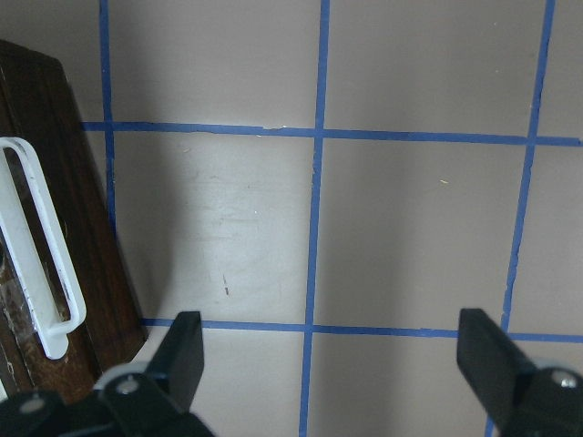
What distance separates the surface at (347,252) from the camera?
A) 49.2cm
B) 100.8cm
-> A
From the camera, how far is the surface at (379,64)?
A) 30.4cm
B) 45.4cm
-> B
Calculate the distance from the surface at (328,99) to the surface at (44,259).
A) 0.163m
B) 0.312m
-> B
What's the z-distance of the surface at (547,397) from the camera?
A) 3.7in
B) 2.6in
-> A
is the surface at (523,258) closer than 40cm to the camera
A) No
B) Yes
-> A
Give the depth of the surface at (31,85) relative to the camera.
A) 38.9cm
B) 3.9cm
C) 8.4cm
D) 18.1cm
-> A
